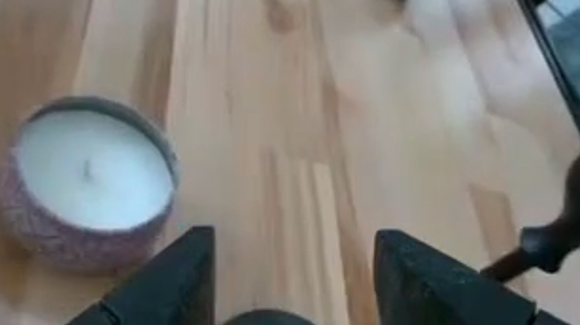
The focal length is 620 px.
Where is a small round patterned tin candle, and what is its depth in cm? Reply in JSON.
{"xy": [89, 180], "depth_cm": 21.5}
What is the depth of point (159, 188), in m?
0.225
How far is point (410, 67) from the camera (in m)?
0.413
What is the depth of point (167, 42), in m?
0.322
